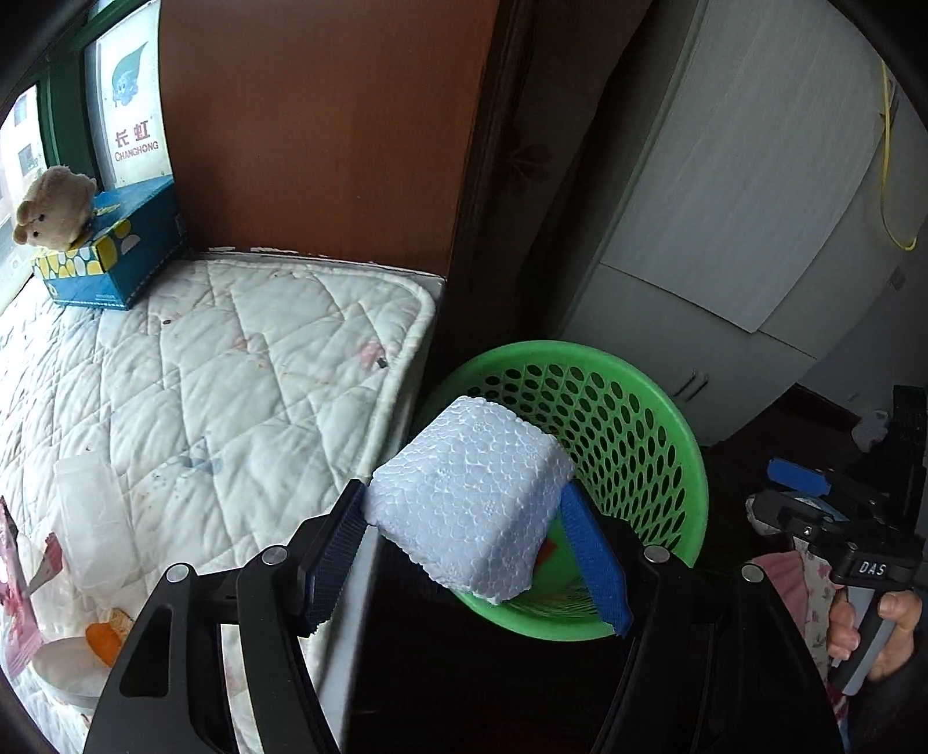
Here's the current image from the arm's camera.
How wide is the white foam block where the fingers would close on it in inches?
Answer:
2.4
Not the pixel distance, the real one: how far is the quilted white mattress at <233, 399> from the white wardrobe at <726, 245> in inches?
Answer:
25.4
In terms of distance to the camera, which is greater: the white foam block or the white wardrobe?
Answer:
white wardrobe
Find the depth of the quilted white mattress. I need it in inches.
Answer:
8.2
